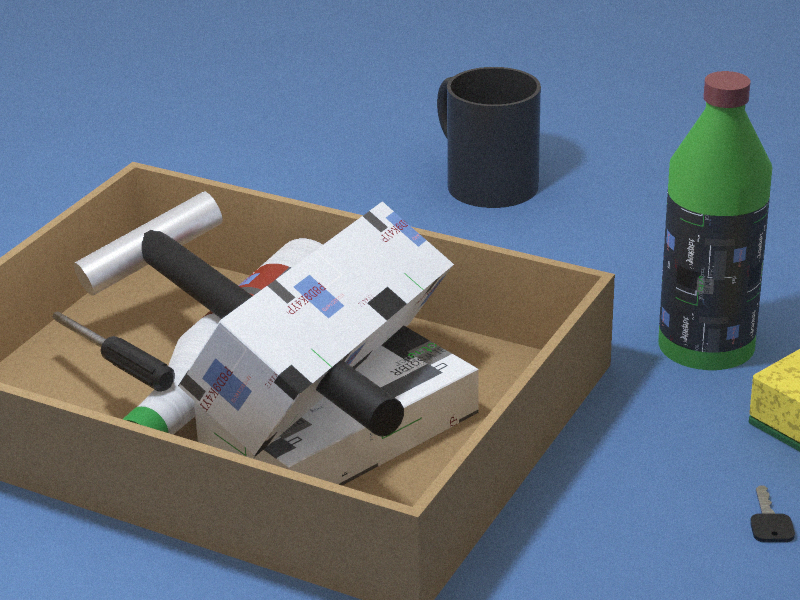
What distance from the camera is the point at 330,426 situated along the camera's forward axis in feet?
3.863

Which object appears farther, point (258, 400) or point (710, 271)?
point (710, 271)

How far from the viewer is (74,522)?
116.2 centimetres

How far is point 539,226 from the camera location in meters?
1.479

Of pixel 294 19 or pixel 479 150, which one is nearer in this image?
pixel 479 150

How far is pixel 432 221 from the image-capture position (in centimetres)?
149.0

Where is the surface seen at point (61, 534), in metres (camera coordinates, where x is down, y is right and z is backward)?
(0.147, -0.212, -1.152)

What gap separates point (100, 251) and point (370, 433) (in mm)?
260

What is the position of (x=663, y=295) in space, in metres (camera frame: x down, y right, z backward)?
(-0.003, 0.186, -1.298)

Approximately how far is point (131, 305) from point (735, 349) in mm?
448

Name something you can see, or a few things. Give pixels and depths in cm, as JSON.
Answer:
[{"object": "hammer", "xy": [221, 296], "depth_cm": 123.0}, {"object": "bottle", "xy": [715, 233], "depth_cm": 123.9}]

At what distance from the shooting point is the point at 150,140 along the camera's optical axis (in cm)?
162.6

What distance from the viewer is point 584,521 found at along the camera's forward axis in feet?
3.783

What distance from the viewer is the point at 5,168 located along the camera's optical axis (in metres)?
1.585

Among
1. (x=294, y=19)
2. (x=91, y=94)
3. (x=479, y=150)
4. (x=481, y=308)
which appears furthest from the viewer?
(x=294, y=19)

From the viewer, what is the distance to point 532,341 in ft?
4.323

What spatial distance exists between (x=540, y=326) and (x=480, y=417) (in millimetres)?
97

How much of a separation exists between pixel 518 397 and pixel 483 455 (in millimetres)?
52
